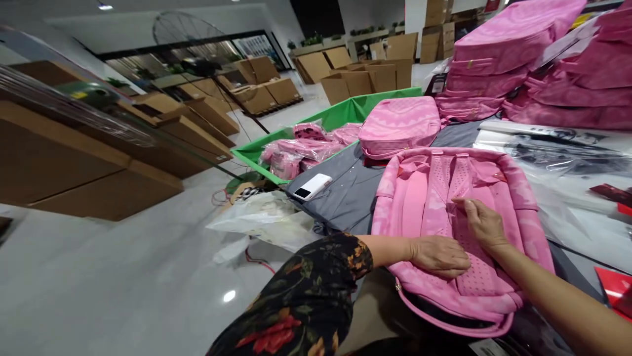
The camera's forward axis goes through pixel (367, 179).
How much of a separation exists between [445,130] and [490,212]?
619mm

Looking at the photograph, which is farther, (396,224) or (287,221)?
(287,221)

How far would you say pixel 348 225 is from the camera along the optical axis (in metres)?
0.461

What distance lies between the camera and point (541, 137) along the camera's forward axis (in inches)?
23.17

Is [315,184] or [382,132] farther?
[382,132]

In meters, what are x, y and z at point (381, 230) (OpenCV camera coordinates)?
(0.034, 0.165, 0.375)

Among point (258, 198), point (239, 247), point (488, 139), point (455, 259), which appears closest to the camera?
point (455, 259)

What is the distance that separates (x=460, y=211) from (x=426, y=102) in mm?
679

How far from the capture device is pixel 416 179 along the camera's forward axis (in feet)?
1.547

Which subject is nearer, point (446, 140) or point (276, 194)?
point (446, 140)

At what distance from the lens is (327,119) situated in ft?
6.449

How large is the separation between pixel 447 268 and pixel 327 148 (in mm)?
1080

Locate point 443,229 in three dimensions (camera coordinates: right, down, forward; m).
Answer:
(0.176, 0.156, 0.361)

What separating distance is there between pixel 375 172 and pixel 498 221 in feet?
1.351

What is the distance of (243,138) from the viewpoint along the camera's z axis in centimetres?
303.3

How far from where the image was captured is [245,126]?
380.2 cm

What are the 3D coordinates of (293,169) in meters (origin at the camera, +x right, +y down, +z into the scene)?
(-0.533, -0.090, 1.113)

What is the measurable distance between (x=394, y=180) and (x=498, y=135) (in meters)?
0.571

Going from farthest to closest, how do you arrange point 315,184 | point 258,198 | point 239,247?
point 239,247, point 258,198, point 315,184

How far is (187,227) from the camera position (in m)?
1.747

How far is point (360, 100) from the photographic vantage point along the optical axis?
2.021 meters

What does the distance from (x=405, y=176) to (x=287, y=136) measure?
1.729m

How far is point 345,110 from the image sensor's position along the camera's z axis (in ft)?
6.979
